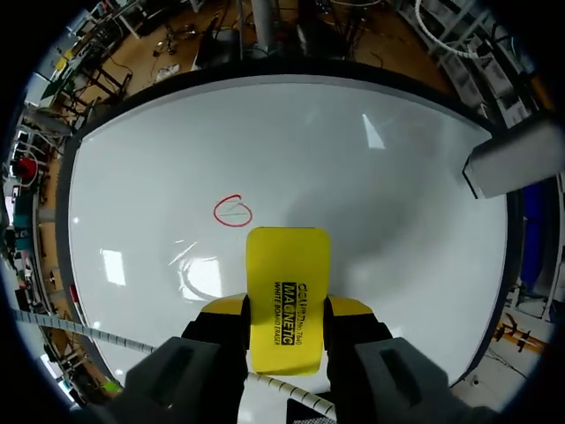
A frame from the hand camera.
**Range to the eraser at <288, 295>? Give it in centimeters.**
roughly 9.2 centimeters

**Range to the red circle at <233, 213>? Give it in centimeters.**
roughly 17.0 centimeters

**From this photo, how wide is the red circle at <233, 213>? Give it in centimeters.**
roughly 3.1 centimeters

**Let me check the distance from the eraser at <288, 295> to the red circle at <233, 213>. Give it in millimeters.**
roughly 103 millimeters

